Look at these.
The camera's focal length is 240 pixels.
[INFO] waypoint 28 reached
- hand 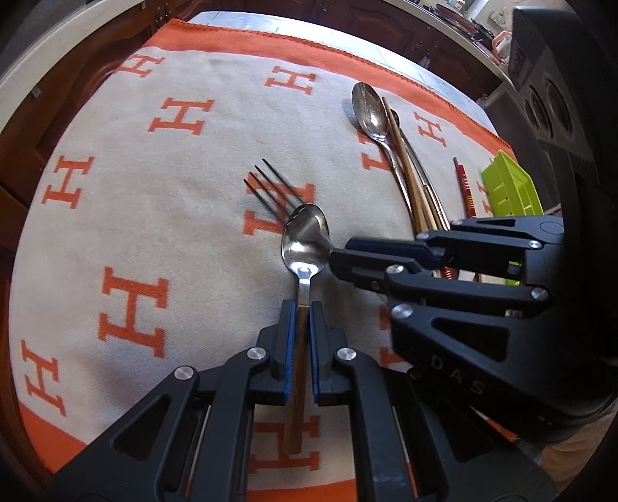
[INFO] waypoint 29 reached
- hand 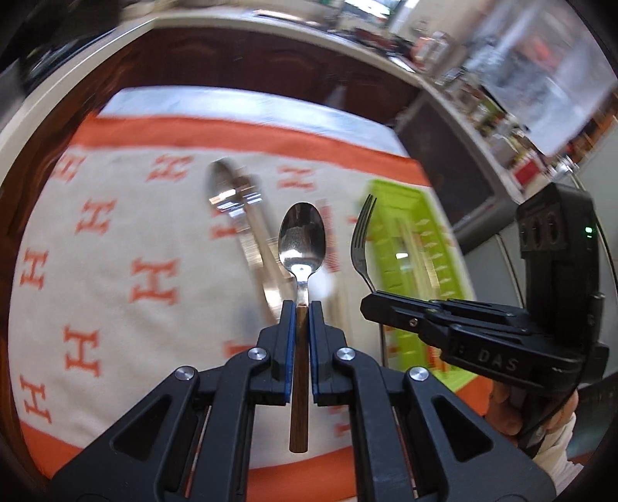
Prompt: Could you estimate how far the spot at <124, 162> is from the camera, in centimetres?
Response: 22.7cm

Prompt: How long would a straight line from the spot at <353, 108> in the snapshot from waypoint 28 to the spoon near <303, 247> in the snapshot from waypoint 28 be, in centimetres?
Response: 15.2cm

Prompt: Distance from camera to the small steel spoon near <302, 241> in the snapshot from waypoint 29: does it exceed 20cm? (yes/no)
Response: No

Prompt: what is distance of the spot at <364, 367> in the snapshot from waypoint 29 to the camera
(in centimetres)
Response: 7.0cm

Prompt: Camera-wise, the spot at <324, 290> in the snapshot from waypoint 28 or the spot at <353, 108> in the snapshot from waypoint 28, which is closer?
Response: The spot at <324, 290> in the snapshot from waypoint 28

